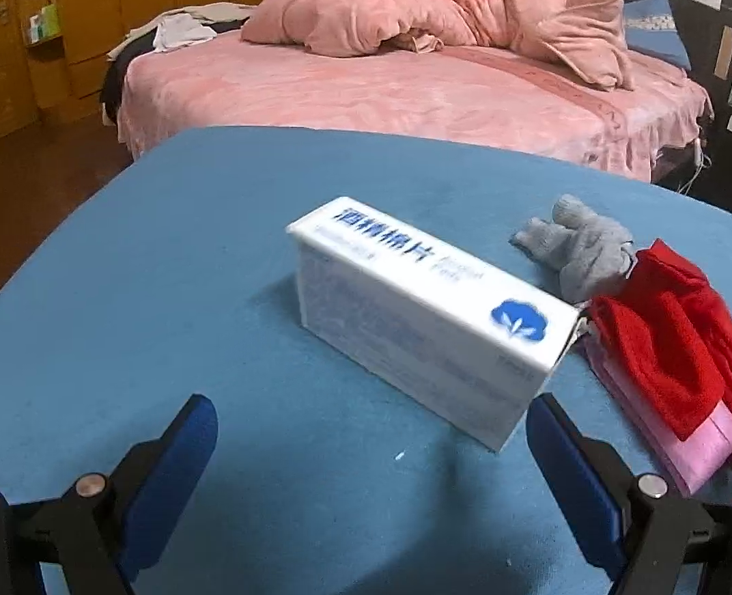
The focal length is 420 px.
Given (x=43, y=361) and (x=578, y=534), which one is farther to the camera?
(x=43, y=361)

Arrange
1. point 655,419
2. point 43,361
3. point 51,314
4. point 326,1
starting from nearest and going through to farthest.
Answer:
point 655,419
point 43,361
point 51,314
point 326,1

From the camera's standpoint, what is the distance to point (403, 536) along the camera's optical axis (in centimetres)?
12.3

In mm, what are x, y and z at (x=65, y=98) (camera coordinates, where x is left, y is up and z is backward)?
(1999, 1303, -2020)

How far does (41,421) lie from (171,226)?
15.1 cm

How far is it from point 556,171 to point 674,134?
112.5 cm

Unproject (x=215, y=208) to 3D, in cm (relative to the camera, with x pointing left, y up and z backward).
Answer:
(10.1, 6.0, -26.6)

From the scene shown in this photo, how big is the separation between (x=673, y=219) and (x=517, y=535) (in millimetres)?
288

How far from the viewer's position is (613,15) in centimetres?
70.1

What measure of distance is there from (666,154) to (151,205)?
1.32 metres

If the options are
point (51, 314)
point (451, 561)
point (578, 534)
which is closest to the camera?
point (578, 534)

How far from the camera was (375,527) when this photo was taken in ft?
0.41

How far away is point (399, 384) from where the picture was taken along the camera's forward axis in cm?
16.3

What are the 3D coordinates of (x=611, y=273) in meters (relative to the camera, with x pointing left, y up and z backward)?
(-0.111, 0.010, -0.167)

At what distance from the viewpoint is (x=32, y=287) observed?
206 mm

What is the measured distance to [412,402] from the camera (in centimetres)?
16.2

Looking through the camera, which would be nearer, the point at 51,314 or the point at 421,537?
the point at 421,537

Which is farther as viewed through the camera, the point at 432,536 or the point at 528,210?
the point at 528,210

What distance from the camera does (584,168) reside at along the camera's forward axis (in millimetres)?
318

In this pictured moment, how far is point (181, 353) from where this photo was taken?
0.582ft

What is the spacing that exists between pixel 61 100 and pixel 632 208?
3.10 m

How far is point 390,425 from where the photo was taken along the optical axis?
0.510 feet

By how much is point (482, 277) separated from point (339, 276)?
0.160 ft
